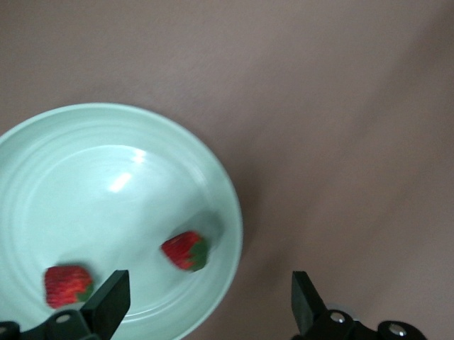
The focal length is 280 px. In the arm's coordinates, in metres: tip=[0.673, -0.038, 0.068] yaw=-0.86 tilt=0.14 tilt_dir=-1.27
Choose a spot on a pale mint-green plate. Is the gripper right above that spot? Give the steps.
Pale mint-green plate: at (42, 155)
Going straight down, the gripper lands at: (206, 239)
Error right in the image ≈ -0.118 m
Error up in the image ≈ 0.071 m
Image right, in the arm's axes = (cos(yaw), sin(yaw)) = (cos(-0.86), sin(-0.86)) = (0.652, -0.758)
Image up, in the arm's axes = (-sin(yaw), cos(yaw)) = (0.758, 0.652)
Move = error right × image right + error up × image up = -0.118 × (0.652, -0.758) + 0.071 × (0.758, 0.652) = (-0.023, 0.136) m
Goal = tip + move = (0.673, -0.038) + (-0.023, 0.136) = (0.650, 0.098) m
Length of the move = √((-0.023)² + 0.136²) = 0.138 m
Lined up (within 0.02 m)? 0.138 ≥ 0.02, so no
